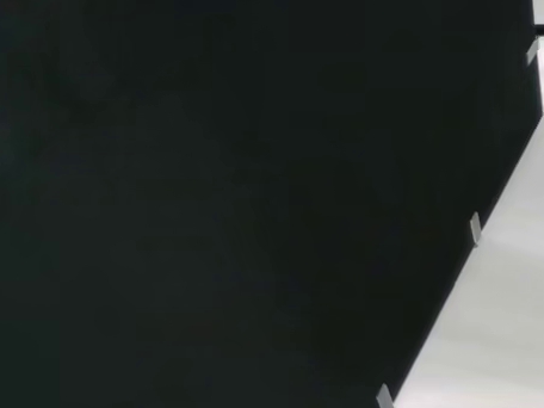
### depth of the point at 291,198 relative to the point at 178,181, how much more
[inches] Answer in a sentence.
Subtracting the depth of the point at 178,181 from that of the point at 291,198 gives 4.1 inches.

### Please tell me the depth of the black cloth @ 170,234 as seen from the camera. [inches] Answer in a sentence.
Looking through the camera, the black cloth @ 170,234 is about 18.2 inches away.

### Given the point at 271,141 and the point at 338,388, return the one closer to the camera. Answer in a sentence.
Between the point at 271,141 and the point at 338,388, the one more in the foreground is the point at 271,141.

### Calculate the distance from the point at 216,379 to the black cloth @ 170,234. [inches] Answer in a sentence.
Taking depth into account, the point at 216,379 and the black cloth @ 170,234 are 4.9 inches apart.

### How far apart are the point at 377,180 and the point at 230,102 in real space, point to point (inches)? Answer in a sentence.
Going straight from the point at 377,180 to the point at 230,102 covers 8.9 inches.

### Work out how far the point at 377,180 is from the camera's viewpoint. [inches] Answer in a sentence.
The point at 377,180 appears at a camera distance of 26.5 inches.

